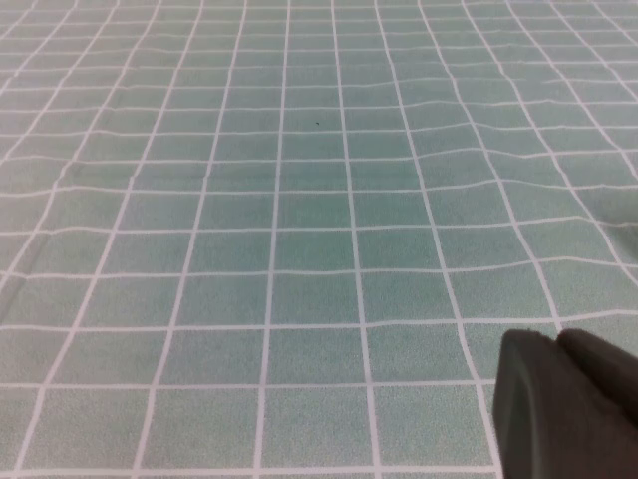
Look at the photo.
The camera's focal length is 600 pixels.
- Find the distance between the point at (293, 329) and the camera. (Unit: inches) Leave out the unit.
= 11
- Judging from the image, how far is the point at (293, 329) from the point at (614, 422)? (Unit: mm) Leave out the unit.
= 209
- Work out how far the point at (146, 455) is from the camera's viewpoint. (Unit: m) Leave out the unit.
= 0.24
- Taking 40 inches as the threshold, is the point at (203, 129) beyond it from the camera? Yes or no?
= No
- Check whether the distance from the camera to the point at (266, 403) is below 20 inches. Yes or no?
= Yes
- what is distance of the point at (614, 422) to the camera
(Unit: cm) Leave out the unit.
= 8
